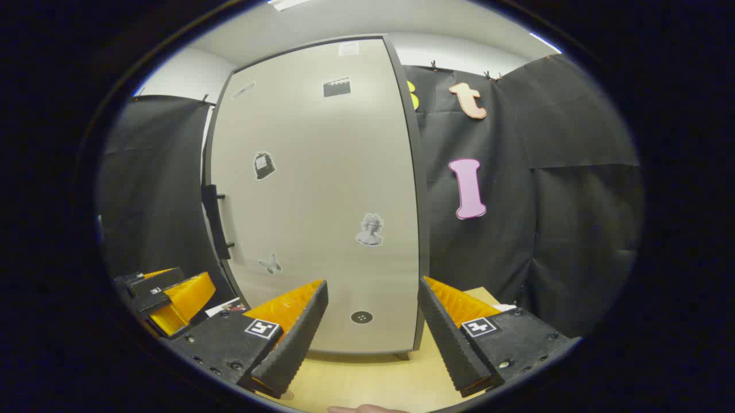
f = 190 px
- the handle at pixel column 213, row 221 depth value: 223 millimeters
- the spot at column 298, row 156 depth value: 252 millimeters
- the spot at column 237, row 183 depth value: 255 millimeters
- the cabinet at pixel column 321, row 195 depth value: 259 millimeters
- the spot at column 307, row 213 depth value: 263 millimeters
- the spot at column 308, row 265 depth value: 275 millimeters
